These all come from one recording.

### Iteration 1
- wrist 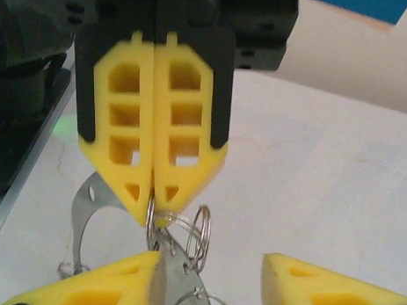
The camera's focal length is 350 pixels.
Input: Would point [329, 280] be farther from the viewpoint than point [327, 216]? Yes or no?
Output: no
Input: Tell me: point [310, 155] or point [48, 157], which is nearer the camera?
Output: point [48, 157]

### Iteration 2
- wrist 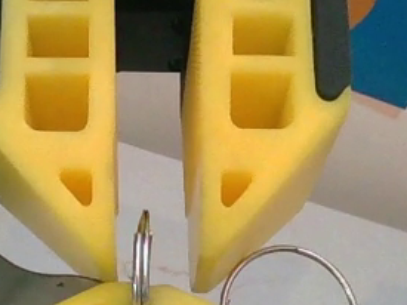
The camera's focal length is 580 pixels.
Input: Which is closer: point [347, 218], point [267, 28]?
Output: point [267, 28]
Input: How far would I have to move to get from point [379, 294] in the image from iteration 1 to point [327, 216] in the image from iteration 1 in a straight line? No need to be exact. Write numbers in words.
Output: thirty-four centimetres
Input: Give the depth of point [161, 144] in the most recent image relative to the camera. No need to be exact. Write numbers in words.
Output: seventy-two centimetres
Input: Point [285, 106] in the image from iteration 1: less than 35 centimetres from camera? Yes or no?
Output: no
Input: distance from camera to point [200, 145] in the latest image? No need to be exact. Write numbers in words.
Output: ten centimetres
